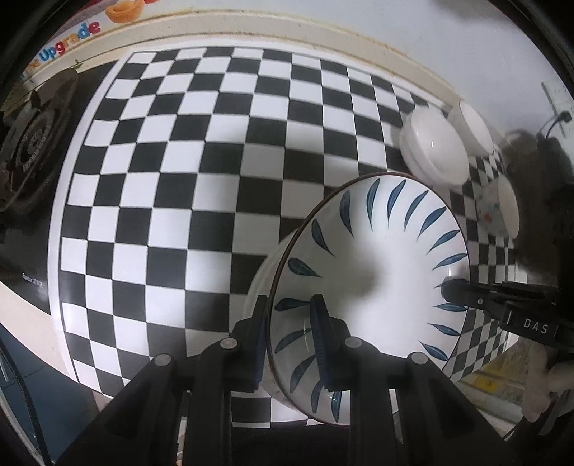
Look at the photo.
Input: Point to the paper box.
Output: I don't see any paper box in this image.
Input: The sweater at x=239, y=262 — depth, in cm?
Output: I can't spot any sweater.
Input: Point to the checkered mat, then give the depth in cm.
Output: x=187, y=171, 19.8 cm
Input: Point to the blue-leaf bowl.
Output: x=380, y=272
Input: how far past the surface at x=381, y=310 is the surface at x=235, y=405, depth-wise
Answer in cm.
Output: My estimate is 3.9 cm.
